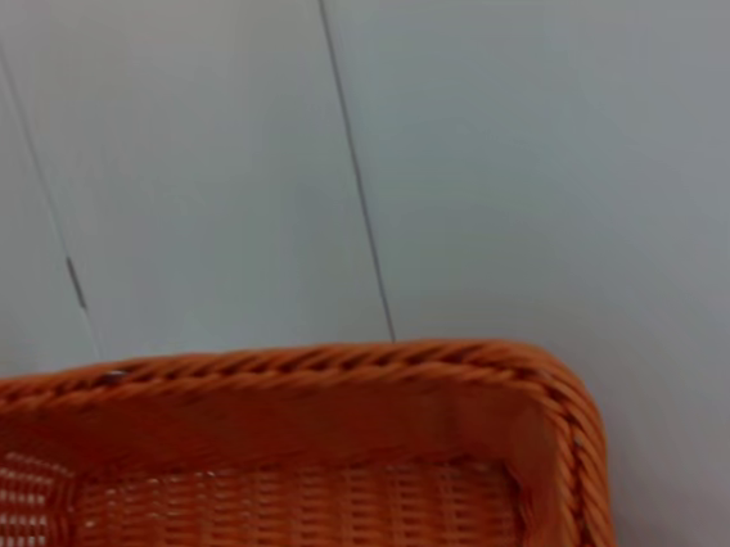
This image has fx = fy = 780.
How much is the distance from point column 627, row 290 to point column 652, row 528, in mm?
Approx. 105 millimetres
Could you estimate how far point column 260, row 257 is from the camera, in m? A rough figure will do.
Approx. 0.45 metres
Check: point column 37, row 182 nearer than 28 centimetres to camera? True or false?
False
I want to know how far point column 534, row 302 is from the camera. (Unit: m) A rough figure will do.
Approx. 0.32 metres
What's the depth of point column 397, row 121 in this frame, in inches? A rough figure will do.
Approx. 13 inches
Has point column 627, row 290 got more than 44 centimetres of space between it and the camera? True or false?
False
